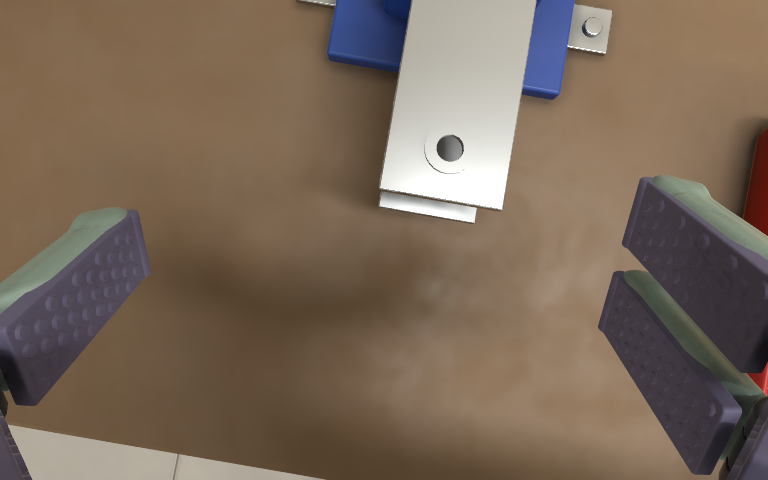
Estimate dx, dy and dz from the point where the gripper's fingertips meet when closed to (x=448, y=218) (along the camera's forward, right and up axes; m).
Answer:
(0.075, 0.027, 0.011)

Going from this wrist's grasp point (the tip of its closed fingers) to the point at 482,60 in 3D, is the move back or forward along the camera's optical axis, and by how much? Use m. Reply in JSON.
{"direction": "forward", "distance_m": 0.032}

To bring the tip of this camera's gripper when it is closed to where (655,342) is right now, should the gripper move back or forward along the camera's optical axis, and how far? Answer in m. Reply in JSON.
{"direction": "back", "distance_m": 0.018}

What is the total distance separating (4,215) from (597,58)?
1.036 ft

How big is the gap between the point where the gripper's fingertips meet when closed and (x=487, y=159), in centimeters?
5.3

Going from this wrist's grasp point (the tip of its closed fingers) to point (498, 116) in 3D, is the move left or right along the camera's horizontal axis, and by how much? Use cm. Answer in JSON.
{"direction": "right", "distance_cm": 3.7}

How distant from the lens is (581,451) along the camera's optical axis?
0.255 m

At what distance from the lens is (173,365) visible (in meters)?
0.254

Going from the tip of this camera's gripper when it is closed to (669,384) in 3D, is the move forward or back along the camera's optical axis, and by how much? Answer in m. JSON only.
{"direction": "back", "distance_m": 0.024}

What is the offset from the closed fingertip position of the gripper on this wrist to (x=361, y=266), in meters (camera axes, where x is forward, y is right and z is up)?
(0.128, -0.011, -0.011)

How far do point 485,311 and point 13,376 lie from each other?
0.206 m

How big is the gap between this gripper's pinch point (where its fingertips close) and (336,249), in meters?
0.131

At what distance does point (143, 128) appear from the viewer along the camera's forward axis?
0.261 metres

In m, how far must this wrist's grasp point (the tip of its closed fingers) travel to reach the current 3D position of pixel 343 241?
0.130

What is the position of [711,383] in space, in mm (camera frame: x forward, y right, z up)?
(96, 62, -27)

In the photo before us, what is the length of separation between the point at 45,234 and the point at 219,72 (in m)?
0.121

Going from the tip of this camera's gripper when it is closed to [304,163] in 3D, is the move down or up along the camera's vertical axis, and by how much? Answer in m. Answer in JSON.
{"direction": "up", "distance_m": 0.042}

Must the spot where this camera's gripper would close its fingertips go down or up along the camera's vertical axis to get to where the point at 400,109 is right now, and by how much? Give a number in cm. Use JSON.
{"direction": "up", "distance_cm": 4.4}

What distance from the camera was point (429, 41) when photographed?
0.163 meters

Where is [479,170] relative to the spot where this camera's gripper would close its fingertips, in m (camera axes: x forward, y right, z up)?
(0.030, 0.031, 0.024)
